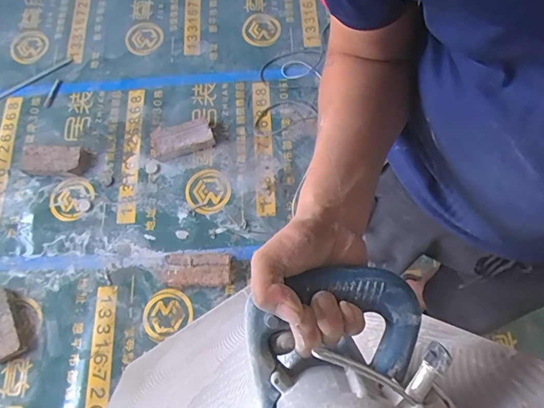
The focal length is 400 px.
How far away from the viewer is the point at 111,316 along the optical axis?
1272 millimetres

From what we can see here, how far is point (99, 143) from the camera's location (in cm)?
148.8

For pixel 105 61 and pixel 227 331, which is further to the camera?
pixel 105 61

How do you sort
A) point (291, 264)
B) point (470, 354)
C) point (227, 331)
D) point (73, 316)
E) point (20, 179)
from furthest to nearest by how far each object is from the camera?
point (20, 179), point (73, 316), point (227, 331), point (470, 354), point (291, 264)

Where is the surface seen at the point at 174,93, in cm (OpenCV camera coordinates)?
(-38.9, -43.9, 158.9)

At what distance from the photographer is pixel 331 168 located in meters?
0.371

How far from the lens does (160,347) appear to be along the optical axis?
1195 millimetres

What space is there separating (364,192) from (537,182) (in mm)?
130

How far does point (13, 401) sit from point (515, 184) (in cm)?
140.4

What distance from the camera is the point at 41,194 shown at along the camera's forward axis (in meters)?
1.401

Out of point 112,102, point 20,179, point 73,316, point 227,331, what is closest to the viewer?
point 227,331

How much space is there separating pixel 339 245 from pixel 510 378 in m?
0.185

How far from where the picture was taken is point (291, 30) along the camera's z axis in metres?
1.683

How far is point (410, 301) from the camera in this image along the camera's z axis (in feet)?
1.037

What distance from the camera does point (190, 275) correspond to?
1279 mm

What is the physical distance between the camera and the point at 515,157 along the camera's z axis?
1.057 feet

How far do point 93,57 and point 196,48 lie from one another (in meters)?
0.423

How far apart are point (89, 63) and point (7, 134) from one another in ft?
1.414

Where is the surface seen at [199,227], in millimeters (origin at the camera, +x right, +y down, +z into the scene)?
(-249, 79, 1376)

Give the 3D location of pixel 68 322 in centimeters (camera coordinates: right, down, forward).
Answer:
(-64.4, 37.6, 126.1)

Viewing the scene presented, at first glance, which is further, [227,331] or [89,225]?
[89,225]

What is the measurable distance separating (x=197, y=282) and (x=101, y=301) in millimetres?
315
